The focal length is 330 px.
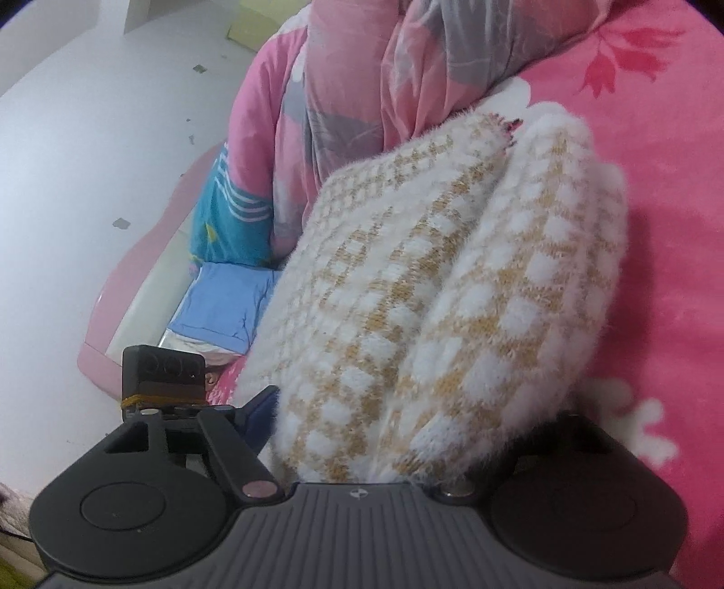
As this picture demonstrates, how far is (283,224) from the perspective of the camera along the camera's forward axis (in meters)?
0.74

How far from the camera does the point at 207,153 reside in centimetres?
153.5

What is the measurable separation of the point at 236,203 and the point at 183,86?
161.8cm

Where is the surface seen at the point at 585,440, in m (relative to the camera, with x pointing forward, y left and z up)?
(0.067, -0.057, -0.033)

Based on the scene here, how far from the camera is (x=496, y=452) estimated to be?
66mm

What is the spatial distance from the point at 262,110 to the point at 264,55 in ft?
0.41

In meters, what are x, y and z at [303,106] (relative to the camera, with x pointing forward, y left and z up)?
(0.507, 0.097, 0.355)

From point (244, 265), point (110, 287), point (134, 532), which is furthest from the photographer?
point (110, 287)

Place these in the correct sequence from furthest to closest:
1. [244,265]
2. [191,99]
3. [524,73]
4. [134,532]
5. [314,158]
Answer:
[191,99] > [244,265] > [314,158] > [524,73] > [134,532]

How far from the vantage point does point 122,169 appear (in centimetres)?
129.1

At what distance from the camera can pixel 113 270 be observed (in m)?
1.20

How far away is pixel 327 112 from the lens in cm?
46.9

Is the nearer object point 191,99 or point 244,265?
point 244,265

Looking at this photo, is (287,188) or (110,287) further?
(110,287)

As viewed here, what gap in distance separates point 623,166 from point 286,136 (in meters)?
0.58

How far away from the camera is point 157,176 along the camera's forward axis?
1389 millimetres

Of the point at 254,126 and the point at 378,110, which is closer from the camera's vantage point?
the point at 378,110

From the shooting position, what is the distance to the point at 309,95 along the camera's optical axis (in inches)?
18.01

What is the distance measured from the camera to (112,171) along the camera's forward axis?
1259mm

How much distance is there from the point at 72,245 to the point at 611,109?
5.844 feet

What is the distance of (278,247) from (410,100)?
53.7cm

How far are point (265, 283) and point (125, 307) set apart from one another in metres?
0.83

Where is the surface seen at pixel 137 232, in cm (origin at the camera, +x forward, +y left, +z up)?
(130.3, 103.3, 36.6)
